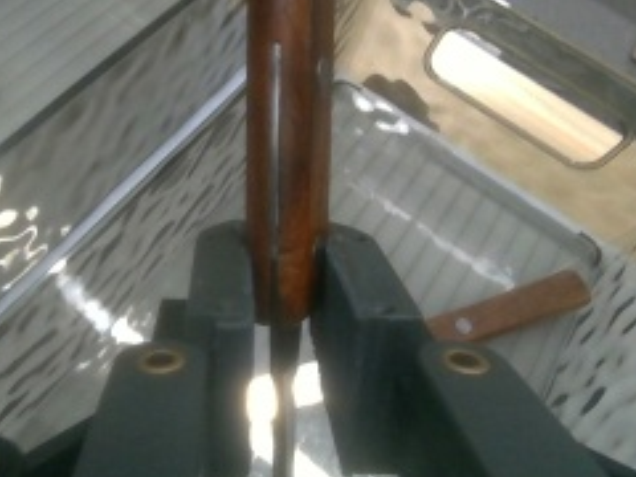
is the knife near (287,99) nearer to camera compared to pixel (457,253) yep
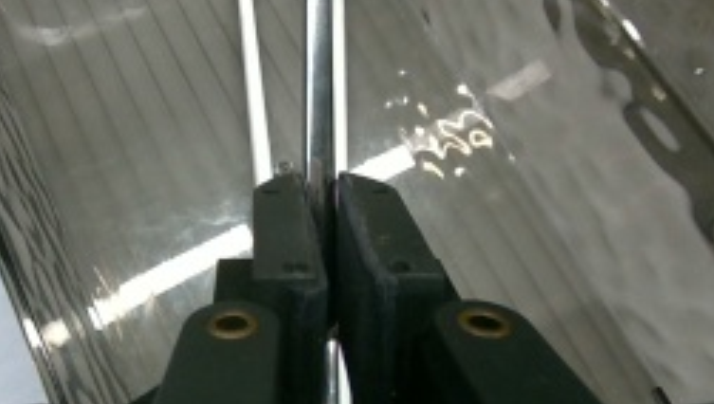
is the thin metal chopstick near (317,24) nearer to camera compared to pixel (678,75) yep
